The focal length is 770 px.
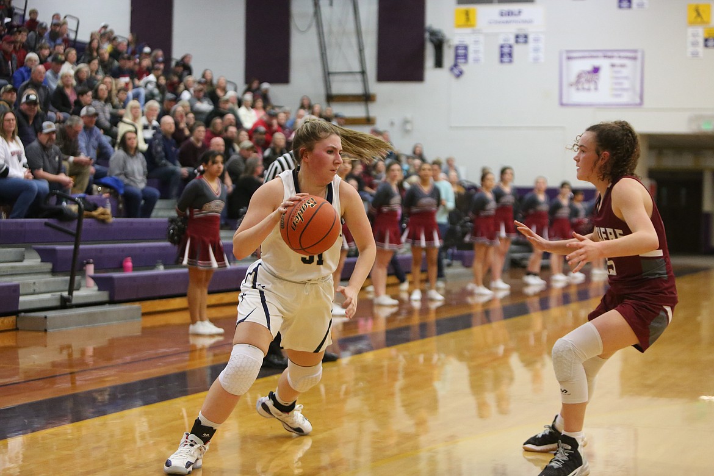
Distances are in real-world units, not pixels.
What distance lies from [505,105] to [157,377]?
48.4 feet

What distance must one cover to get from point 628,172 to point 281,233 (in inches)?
60.4

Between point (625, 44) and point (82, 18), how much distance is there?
12242mm

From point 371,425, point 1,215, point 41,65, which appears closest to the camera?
point 371,425

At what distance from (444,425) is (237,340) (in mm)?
1392

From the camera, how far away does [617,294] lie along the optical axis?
3.39 m

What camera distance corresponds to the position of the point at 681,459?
3535 mm

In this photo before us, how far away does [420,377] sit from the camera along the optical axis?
17.5ft

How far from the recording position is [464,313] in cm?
880

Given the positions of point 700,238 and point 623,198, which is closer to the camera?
point 623,198

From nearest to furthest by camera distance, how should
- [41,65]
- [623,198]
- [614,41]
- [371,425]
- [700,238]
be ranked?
[623,198] → [371,425] → [41,65] → [614,41] → [700,238]

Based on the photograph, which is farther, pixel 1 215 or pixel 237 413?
pixel 1 215

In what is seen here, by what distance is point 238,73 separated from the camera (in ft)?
63.1

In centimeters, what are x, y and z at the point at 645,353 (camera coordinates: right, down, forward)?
(238, 95, 638)

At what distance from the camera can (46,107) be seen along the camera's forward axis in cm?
983

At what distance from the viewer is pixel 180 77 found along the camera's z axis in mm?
15070

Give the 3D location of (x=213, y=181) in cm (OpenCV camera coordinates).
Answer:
(-129, -51, 695)

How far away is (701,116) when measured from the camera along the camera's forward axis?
17.5 metres

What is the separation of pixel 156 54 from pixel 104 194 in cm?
615

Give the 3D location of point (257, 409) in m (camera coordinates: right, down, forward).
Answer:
(-0.51, 0.88, 3.95)

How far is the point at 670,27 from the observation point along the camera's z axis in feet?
57.8

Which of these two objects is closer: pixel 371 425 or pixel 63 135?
pixel 371 425

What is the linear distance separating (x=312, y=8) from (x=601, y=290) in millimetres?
10745
